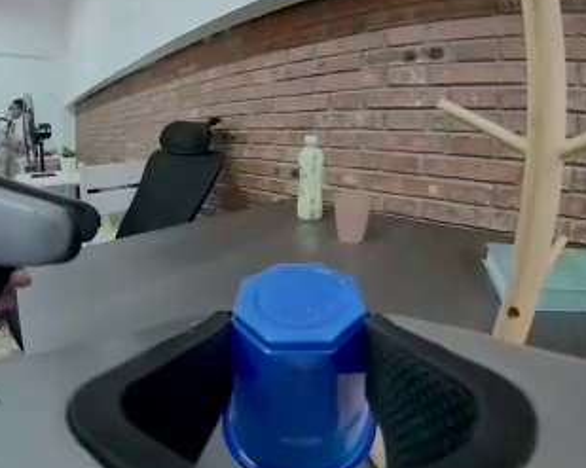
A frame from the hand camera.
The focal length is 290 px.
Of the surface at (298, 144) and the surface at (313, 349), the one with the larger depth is the surface at (298, 144).
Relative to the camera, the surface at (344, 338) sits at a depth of 10.2 cm.
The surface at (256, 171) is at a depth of 109.6 cm.
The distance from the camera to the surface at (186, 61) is 125.1 cm.
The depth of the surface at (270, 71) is 93.5 cm.
